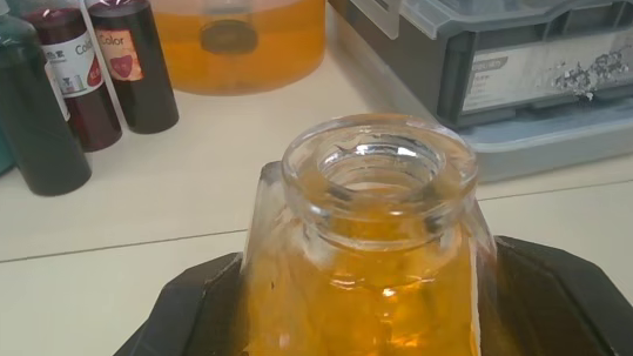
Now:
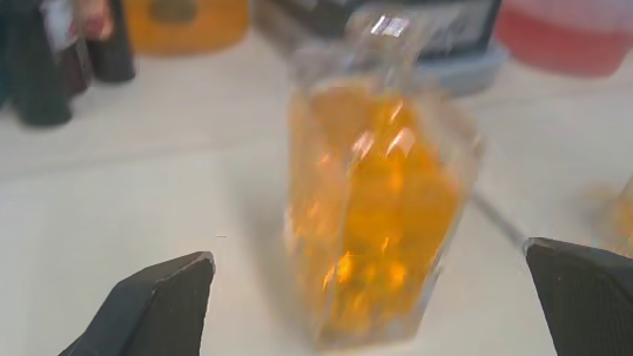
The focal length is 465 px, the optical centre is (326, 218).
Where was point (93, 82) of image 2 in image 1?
[124, 130]
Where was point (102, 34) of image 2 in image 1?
[132, 76]
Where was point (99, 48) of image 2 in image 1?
[131, 91]
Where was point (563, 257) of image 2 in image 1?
on the gripper
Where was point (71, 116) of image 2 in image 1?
[89, 176]
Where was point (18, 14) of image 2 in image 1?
[9, 67]
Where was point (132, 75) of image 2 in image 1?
[173, 121]
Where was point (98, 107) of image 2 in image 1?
[122, 164]
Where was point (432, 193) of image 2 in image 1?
out of view
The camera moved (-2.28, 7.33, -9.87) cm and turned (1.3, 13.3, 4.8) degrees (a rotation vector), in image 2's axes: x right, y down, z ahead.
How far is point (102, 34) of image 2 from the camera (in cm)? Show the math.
Same point in image 1: (132, 76)
Lens distortion: small
Without the rotation = (132, 76) rotated by (-1.3, -13.3, -4.8) degrees = (-22, 92)
Disparity in x = -22 - 102 = -124 px
Pixels from centre = -22 - 326 = -348 px
Depth = (focal length · move right - pixels from centre · move ahead) / disparity = (465 · (-2.28) - (-348) · (-9.87)) / (-124) = (-1060.2 - 3434.76) / (-124) = -4494.96 / (-124) = 36.2 cm
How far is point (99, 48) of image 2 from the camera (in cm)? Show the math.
Same point in image 1: (131, 91)
Lens distortion: small
Without the rotation = (131, 91) rotated by (-1.3, -13.3, -4.8) degrees = (-22, 109)
Disparity in x = -22 - 99 = -121 px
Pixels from centre = -22 - 326 = -348 px
Depth = (focal length · move right - pixels from centre · move ahead) / disparity = (465 · (-2.28) - (-348) · (-9.87)) / (-121) = (-1060.2 - 3434.76) / (-121) = -4494.96 / (-121) = 37.1 cm
